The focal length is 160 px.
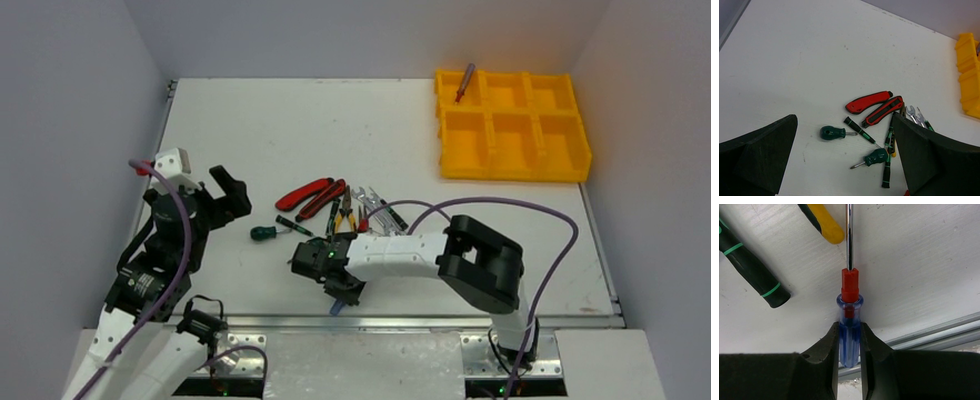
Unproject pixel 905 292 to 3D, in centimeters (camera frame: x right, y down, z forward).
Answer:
(4.3, -0.9, 12.7)

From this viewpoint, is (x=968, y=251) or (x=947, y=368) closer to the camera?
(x=947, y=368)

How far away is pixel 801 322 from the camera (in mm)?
150

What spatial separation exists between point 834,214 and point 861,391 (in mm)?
103

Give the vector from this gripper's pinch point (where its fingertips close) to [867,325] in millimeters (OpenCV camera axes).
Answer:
(16, -4, -10)

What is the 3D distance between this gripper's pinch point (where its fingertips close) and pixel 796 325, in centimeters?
5.1

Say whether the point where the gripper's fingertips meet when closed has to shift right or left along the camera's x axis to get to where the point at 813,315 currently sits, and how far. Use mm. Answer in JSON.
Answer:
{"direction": "left", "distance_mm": 33}

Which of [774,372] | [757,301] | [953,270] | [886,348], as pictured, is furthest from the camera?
[757,301]

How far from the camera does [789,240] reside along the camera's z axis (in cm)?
11.0

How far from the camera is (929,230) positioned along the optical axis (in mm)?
102

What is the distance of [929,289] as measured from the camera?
12.5 centimetres

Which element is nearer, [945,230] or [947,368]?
[947,368]

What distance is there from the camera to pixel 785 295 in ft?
0.405

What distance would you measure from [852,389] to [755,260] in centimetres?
17.6

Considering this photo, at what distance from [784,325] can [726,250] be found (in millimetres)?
76

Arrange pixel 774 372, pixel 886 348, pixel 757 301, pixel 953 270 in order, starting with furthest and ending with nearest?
pixel 757 301 → pixel 953 270 → pixel 886 348 → pixel 774 372

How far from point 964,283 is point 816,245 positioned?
0.374 feet

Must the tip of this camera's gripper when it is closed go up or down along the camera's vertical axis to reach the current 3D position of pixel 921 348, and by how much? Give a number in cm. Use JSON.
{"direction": "down", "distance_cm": 2.2}

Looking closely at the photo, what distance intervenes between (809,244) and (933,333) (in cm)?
13.2

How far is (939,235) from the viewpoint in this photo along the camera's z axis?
0.339ft

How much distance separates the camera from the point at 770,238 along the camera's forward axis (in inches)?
4.35

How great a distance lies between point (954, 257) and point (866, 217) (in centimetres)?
6.6

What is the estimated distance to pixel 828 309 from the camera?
0.140 m

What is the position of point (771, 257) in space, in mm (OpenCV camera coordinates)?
(-59, -34, 117)

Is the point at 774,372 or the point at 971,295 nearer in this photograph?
the point at 774,372

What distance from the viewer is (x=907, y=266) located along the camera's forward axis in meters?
0.116

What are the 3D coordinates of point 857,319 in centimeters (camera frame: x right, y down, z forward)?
(0.5, 1.3, 12.5)
